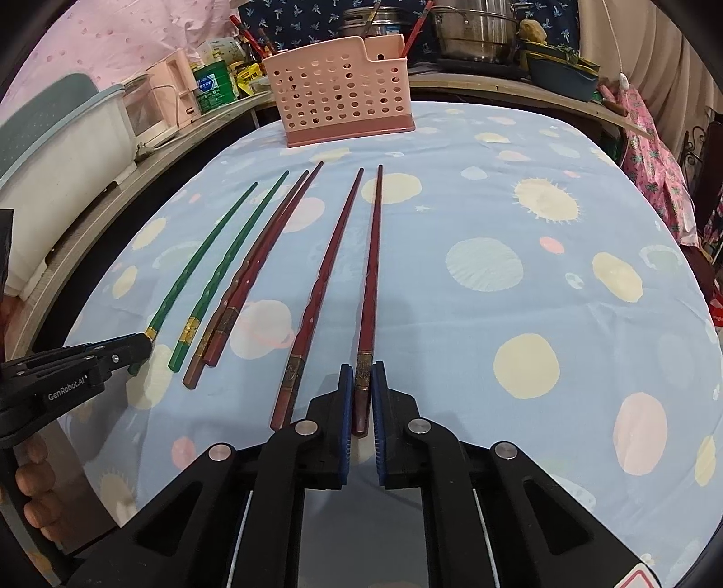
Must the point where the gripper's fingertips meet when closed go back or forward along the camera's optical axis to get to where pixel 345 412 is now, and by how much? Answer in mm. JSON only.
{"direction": "back", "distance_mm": 42}

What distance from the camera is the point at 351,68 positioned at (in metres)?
0.254

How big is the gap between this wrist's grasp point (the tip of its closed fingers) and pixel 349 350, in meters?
0.018

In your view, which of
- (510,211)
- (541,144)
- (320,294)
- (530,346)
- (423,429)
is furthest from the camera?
(541,144)

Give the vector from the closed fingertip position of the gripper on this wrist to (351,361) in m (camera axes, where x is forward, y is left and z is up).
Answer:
(0.007, 0.007, 0.008)

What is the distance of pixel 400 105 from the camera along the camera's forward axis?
0.970 feet

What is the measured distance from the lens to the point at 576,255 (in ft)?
0.491

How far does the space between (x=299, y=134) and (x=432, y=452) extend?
0.406 m

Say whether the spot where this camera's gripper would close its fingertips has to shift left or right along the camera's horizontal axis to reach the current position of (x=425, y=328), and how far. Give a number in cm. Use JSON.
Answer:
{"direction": "right", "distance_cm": 3.1}

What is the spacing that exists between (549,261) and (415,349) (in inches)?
4.27

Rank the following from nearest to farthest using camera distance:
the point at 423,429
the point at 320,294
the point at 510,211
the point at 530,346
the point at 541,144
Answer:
the point at 423,429 < the point at 530,346 < the point at 320,294 < the point at 510,211 < the point at 541,144

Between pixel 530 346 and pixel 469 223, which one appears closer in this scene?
pixel 530 346

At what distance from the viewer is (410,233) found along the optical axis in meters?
0.186

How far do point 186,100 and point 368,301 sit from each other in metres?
0.827

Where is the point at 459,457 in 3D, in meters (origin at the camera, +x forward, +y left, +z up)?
(0.062, -0.025, -0.040)

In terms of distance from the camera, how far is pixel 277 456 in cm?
6.3

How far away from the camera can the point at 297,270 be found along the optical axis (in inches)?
7.16

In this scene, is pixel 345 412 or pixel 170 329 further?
pixel 170 329

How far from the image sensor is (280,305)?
16.6 centimetres

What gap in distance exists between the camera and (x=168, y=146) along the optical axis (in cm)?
38.7

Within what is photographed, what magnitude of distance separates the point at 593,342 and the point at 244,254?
0.802 feet

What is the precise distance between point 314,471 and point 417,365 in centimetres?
7.7

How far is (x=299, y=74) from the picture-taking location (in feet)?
0.862

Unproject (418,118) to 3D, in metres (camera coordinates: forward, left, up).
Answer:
(0.357, -0.084, 0.285)

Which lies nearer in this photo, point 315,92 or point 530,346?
point 530,346

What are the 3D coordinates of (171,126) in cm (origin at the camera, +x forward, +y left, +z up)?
(50.8, 52.2, 48.1)

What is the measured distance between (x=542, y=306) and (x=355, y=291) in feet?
0.357
